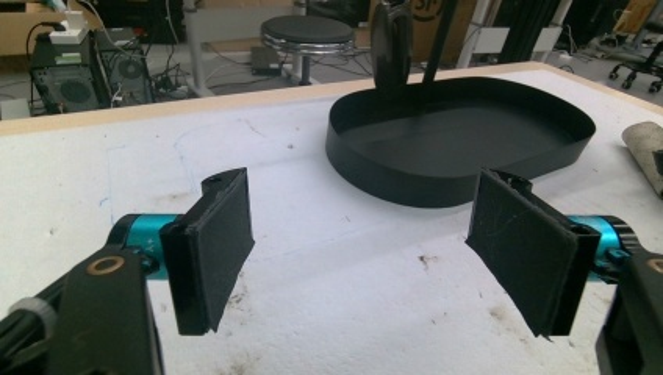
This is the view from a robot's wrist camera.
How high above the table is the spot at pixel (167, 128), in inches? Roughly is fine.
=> Its height is 0 inches.
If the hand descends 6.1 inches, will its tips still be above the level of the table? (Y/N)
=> N
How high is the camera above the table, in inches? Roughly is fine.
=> It's 7 inches up.
